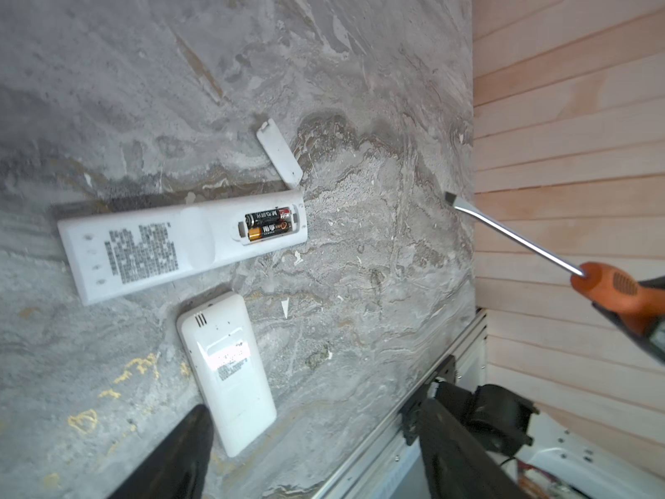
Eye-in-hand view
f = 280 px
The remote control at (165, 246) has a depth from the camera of 18.5 cm.
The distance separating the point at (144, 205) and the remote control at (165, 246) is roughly 3.4 cm.
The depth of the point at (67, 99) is 16.0 cm.
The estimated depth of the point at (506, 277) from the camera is 71.4 cm.
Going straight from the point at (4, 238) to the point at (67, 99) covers 8.4 cm.
